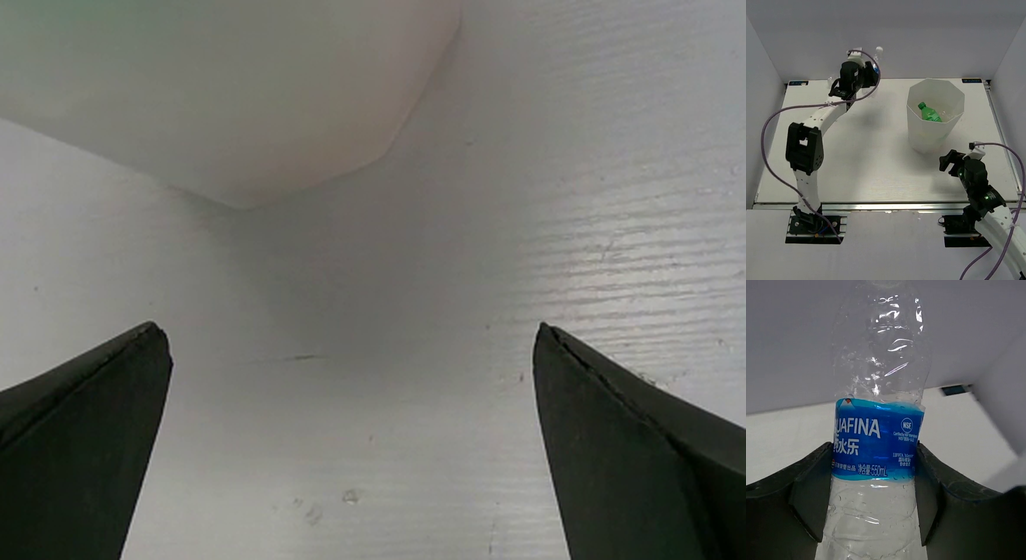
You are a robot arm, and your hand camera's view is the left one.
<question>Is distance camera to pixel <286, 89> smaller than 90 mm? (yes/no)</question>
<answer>no</answer>
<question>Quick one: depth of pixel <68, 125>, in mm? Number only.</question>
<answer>192</answer>
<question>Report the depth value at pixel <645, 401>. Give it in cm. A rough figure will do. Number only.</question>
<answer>10</answer>
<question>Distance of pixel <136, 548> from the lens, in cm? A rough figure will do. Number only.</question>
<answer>26</answer>
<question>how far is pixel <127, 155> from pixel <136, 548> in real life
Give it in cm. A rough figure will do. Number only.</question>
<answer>15</answer>
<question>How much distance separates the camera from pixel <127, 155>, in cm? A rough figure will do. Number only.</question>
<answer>22</answer>
